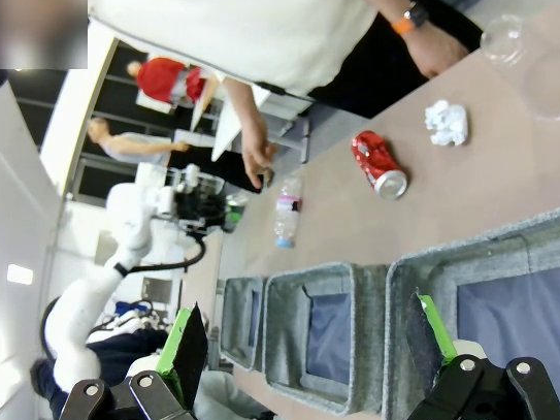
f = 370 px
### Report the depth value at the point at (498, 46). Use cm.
32.5 centimetres from the camera.

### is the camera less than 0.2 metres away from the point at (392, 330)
No.

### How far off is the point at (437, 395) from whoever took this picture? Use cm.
Close to 8.2 centimetres.

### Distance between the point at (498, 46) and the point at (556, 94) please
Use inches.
I'd say 3.4 inches.

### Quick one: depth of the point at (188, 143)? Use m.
About 3.042 metres.

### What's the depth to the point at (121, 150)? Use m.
The camera is 2.994 metres from the point at (121, 150).

